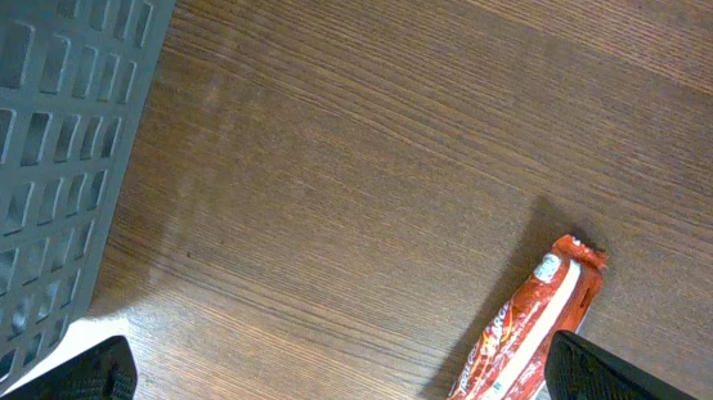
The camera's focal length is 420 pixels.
Say the depth of the spot at (314, 203). Reply in plain English.
Close to 318 mm.
Say the depth of the spot at (187, 328). Reply in plain English.
Close to 335 mm.
Say the depth of the spot at (524, 215). Reply in plain English.
Close to 310 mm.
Say the depth of the spot at (36, 392). Reply in plain English.
Close to 65 mm.
